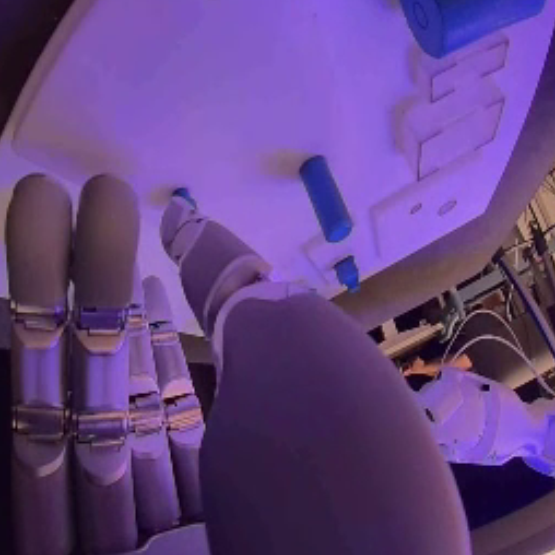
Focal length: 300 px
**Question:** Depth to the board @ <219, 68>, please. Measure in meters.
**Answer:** 0.111

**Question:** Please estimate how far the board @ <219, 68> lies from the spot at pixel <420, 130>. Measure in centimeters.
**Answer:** 12.3

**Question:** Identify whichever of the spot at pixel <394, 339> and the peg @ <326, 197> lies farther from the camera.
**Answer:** spot at pixel <394, 339>

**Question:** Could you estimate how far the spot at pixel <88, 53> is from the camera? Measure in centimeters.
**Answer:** 7.9

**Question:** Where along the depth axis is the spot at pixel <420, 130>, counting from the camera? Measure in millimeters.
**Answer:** 166

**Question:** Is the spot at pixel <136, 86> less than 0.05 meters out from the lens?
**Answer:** no

